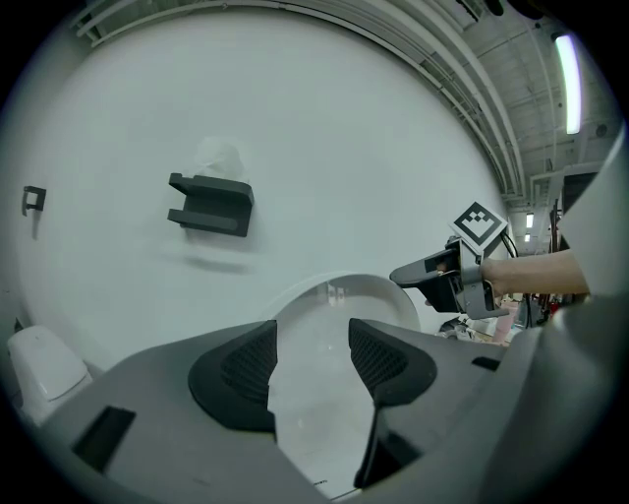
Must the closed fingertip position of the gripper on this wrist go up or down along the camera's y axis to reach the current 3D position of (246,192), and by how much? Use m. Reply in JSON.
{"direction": "up", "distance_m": 0.163}

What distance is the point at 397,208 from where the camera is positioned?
0.48m

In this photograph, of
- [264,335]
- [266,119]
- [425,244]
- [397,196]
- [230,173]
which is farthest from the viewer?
[425,244]

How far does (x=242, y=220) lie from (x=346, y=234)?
0.926ft

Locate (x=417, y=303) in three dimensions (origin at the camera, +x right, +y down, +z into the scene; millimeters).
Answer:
(441, 228, 533)

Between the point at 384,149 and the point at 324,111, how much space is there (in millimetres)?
258

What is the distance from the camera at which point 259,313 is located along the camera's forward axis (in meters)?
0.36

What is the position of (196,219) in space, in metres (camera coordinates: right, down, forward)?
(-0.223, -0.059, 0.236)

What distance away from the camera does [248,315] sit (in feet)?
1.14

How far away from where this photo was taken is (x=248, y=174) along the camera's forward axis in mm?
335

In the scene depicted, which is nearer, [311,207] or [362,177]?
[311,207]

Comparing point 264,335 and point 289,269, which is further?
point 289,269

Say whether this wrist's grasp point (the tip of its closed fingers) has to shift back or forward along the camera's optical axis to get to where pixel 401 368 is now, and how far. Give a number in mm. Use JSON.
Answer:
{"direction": "back", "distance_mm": 64}

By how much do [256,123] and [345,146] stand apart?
11.06 inches

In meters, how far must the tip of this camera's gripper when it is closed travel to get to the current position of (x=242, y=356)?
0.07

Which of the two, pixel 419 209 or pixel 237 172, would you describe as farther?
pixel 419 209

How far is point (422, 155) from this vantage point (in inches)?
21.42

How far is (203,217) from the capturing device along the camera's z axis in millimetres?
242

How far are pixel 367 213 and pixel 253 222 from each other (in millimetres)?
334

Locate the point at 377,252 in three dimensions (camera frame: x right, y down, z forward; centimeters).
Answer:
(21.0, 0.8, 45.7)

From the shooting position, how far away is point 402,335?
61mm

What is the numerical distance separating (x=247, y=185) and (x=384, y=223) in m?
0.42

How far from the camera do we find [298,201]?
37.7cm

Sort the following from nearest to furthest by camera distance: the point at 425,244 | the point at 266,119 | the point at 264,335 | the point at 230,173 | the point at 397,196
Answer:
1. the point at 264,335
2. the point at 230,173
3. the point at 266,119
4. the point at 397,196
5. the point at 425,244

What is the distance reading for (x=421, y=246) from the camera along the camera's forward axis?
529mm

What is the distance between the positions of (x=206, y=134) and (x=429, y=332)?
1194 millimetres

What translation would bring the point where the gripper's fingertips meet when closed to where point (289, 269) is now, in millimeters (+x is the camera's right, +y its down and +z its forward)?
(-69, -4, 266)
